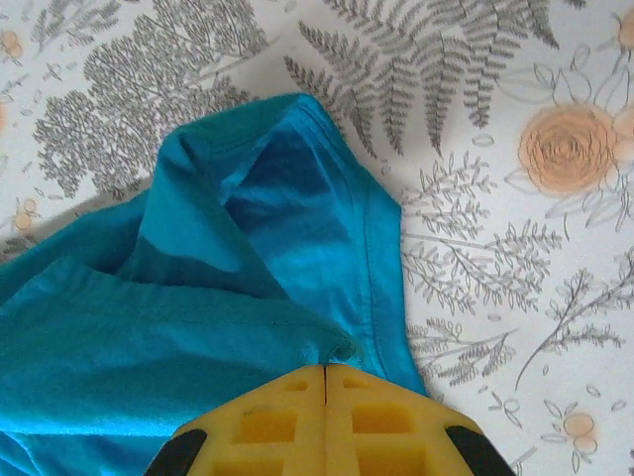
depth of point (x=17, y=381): 152 mm.
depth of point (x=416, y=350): 193 mm.
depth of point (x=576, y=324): 177 mm.
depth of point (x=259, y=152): 173 mm.
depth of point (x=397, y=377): 191 mm.
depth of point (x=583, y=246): 174 mm.
